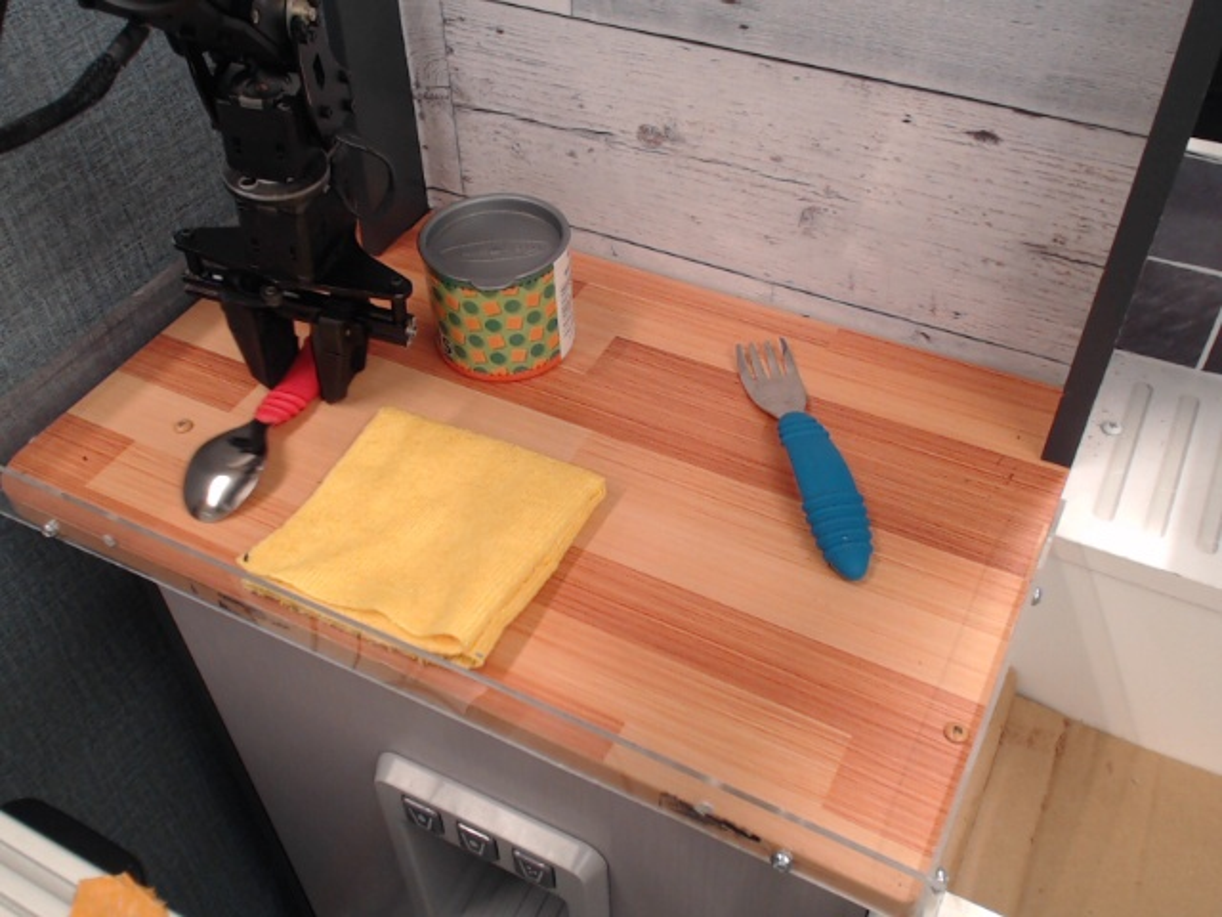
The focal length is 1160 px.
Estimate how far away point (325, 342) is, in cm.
48.5
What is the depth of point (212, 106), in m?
0.424
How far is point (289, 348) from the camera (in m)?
0.530
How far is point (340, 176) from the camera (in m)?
0.469
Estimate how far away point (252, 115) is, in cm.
41.5
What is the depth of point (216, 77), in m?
0.425
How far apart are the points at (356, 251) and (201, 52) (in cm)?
10.2
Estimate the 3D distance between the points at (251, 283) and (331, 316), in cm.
3.9
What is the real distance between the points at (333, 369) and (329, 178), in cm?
8.6
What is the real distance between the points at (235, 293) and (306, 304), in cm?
2.9
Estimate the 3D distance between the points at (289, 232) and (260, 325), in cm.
6.1
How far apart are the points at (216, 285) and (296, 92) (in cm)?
10.8
